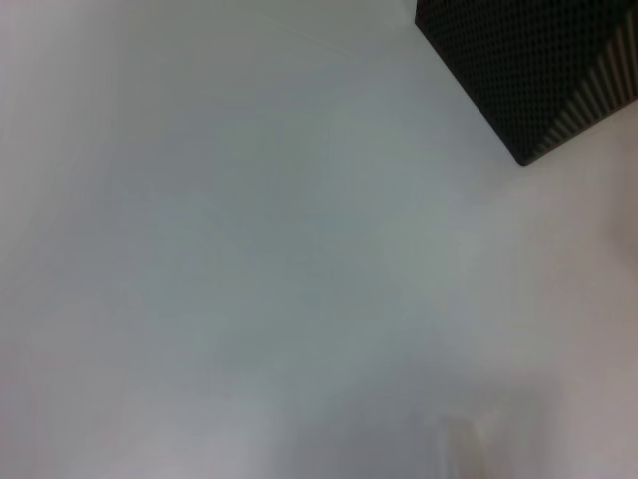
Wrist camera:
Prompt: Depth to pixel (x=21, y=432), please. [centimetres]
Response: About 19.9 cm.

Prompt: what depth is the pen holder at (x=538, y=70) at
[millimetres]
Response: About 170 mm.

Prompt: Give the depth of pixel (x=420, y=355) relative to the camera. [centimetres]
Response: About 19.7 cm.

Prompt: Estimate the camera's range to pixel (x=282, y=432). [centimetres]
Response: About 19.4 cm.

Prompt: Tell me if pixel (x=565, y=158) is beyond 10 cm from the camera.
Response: Yes.

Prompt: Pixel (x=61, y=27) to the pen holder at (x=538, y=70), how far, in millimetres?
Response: About 178 mm.

